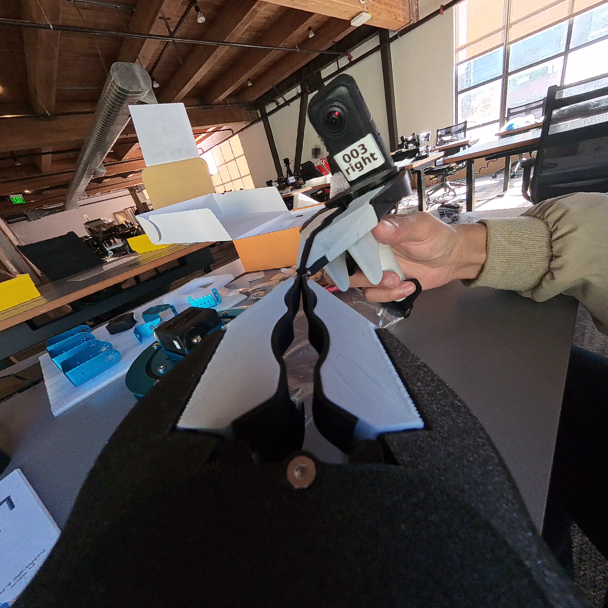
**Question:** Looking from the camera, how much further away is the point at (460, 79) than the point at (595, 29)? Answer in a sentence.
**Answer:** The point at (460, 79) is 1.15 m farther back.

**Question:** Estimate how far from the lens the point at (503, 97) is. Tell me briefly.
**Answer:** Maybe 4.44 m.

**Question:** does the point at (554, 552) exceed 0.2 m in distance from the camera
**Answer:** yes

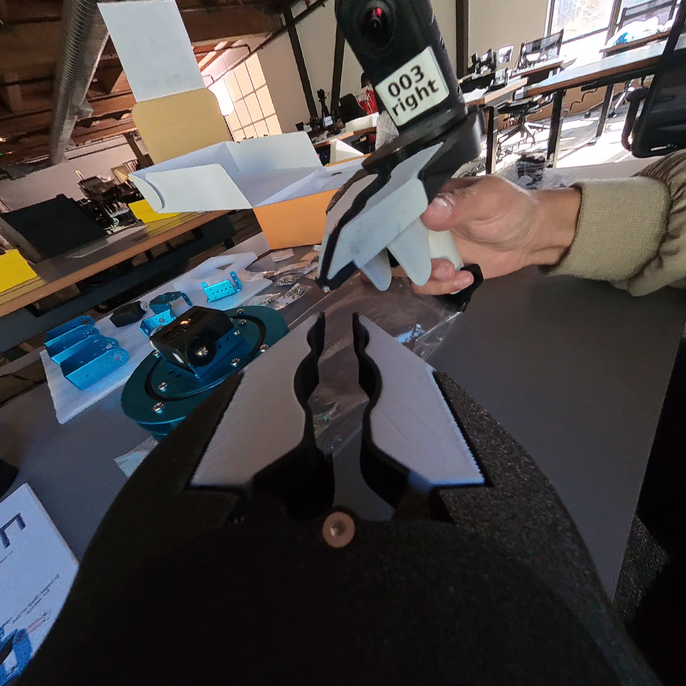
**Question:** Looking from the camera, how much further away is the point at (207, 290) than the point at (329, 659)? Answer in a sentence.
**Answer:** The point at (207, 290) is 0.41 m farther back.

**Question:** Estimate how far from the lens the point at (298, 424) is. Tell me briefly.
**Answer:** Maybe 0.08 m.

**Question:** does the point at (78, 266) exceed 1.5 m in distance from the camera
**Answer:** no

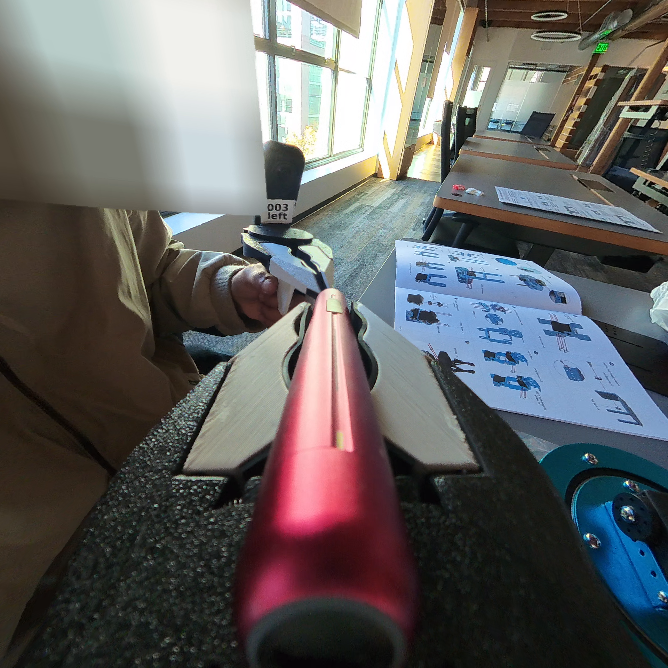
**Question:** Looking from the camera, how much further away is the point at (446, 260) than the point at (429, 332)? Answer in a sentence.
**Answer:** The point at (446, 260) is 0.15 m farther back.

**Question:** Estimate how far from the lens the point at (573, 297) is. Tell me briefly.
**Answer:** Maybe 0.44 m.

**Question:** does the point at (614, 287) exceed 0.91 m in distance from the camera
**Answer:** no

